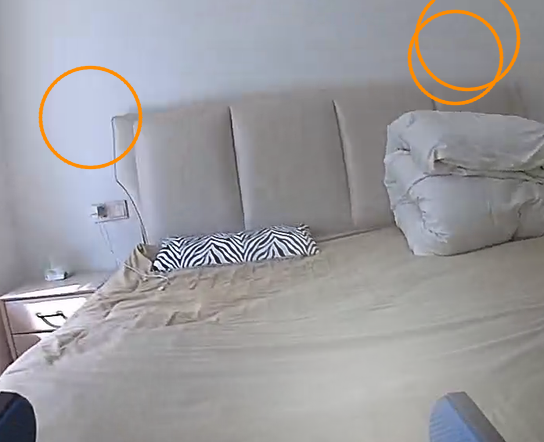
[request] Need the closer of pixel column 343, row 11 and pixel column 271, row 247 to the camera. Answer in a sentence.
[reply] Looking at pixel column 343, row 11 and pixel column 271, row 247, the camera sits closer to pixel column 271, row 247.
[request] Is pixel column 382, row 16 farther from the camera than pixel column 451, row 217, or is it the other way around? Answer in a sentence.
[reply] Of pixel column 382, row 16 and pixel column 451, row 217, the more remote from the camera is pixel column 382, row 16.
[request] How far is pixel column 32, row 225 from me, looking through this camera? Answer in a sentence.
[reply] Pixel column 32, row 225 is at a depth of 2.36 m.
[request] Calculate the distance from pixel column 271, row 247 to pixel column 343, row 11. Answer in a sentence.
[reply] The distance of pixel column 271, row 247 from pixel column 343, row 11 is about 1.23 m.
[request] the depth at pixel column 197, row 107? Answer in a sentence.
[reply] The depth of pixel column 197, row 107 is 2.19 m.
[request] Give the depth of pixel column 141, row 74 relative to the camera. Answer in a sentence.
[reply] By my estimate, pixel column 141, row 74 is 2.26 m from the camera.
